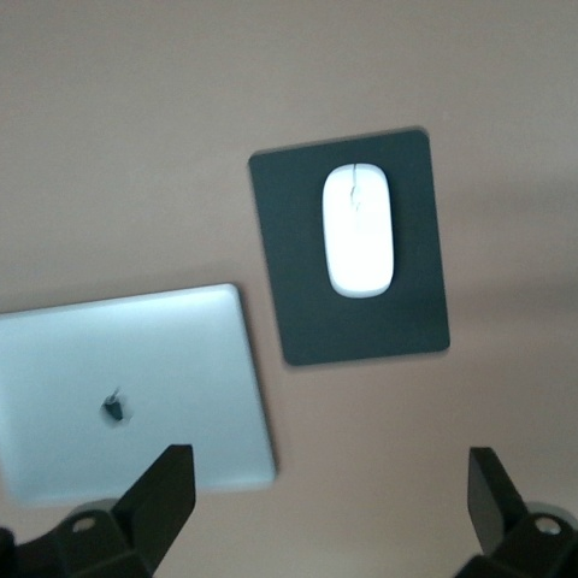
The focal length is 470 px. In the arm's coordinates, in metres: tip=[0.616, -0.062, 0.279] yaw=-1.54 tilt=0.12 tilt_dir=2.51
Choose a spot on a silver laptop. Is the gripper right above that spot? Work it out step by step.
Silver laptop: at (87, 388)
Going straight down, the gripper lands at: (371, 306)
Error right in the picture: about -0.293 m
Error up in the picture: about -0.084 m
Picture right, in the arm's axes = (cos(yaw), sin(yaw)) = (cos(-1.54), sin(-1.54)) = (0.031, -1.000)
Picture up, in the arm's axes = (-sin(yaw), cos(yaw)) = (1.000, 0.031)
Move = error right * picture right + error up * picture up = -0.293 * (0.031, -1.000) + (-0.084) * (1.000, 0.031) = (-0.093, 0.290) m
Goal = tip + move = (0.616, -0.062) + (-0.093, 0.290) = (0.523, 0.228) m
Distance to move = sqrt((-0.093)^2 + 0.290^2) = 0.305 m
Lined up (within 0.02 m)? 0.305 >= 0.02, so no
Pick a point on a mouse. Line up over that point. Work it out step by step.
Mouse: at (354, 195)
Going straight down, the gripper lands at: (371, 306)
Error right in the picture: about -0.011 m
Error up in the picture: about 0.102 m
Picture right, in the arm's axes = (cos(yaw), sin(yaw)) = (cos(-1.54), sin(-1.54)) = (0.031, -1.000)
Picture up, in the arm's axes = (-sin(yaw), cos(yaw)) = (1.000, 0.031)
Move = error right * picture right + error up * picture up = -0.011 * (0.031, -1.000) + 0.102 * (1.000, 0.031) = (0.102, 0.014) m
Goal = tip + move = (0.616, -0.062) + (0.102, 0.014) = (0.718, -0.048) m
Distance to move = sqrt(0.102^2 + 0.014^2) = 0.103 m
Lined up before moving (within 0.02 m)? 0.103 >= 0.02, so no
